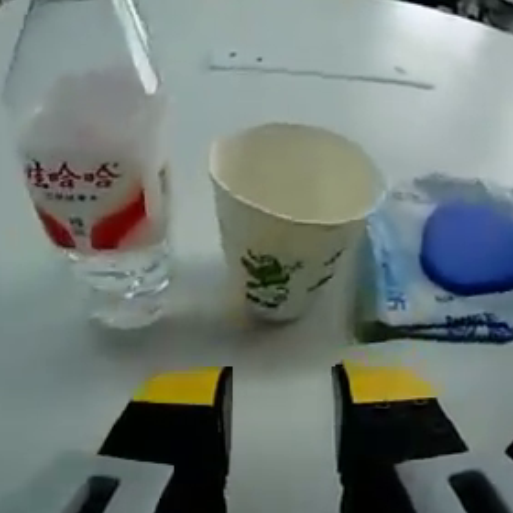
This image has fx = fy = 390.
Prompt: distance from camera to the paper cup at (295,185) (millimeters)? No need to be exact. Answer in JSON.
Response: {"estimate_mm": 170}

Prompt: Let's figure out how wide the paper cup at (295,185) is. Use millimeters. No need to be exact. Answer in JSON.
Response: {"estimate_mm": 63}

